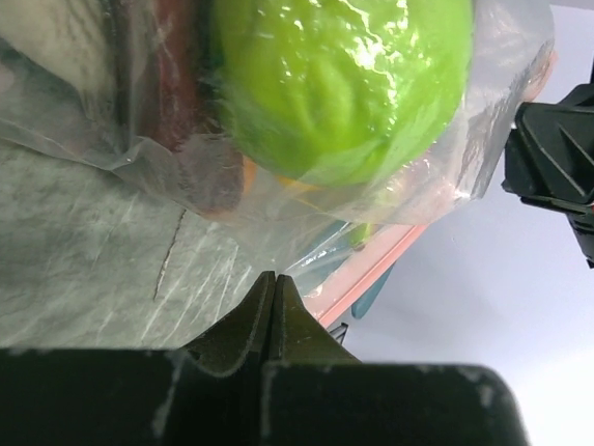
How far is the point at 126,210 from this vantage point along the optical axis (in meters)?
0.19

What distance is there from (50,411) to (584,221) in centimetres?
37.5

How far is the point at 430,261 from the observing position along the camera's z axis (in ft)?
2.64

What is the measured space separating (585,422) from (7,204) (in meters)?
0.90

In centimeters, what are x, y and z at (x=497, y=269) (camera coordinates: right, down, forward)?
(37.9, 8.8, 76.4)

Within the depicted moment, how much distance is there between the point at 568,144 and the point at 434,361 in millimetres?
628

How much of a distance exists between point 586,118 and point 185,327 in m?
0.30

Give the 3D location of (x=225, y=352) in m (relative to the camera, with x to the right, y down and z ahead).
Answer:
(-0.014, 0.025, 0.077)

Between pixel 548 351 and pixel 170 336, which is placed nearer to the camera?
pixel 170 336

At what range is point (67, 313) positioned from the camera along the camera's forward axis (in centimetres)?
18.1

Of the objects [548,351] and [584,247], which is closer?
[584,247]

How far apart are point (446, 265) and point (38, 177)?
0.76 meters

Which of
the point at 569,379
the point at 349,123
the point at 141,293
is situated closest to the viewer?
the point at 349,123

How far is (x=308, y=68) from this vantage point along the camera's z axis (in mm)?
103

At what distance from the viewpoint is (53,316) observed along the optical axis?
17.5 centimetres

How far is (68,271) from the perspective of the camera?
175 mm

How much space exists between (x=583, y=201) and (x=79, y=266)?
29.9 cm

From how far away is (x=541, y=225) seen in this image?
29.24 inches

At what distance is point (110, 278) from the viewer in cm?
19.8

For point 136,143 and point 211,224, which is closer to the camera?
point 136,143

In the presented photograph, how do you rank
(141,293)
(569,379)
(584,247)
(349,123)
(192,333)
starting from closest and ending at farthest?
(349,123) < (141,293) < (192,333) < (584,247) < (569,379)

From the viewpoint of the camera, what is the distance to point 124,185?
187mm

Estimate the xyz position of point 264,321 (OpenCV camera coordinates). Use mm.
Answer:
(-8, 24, 98)
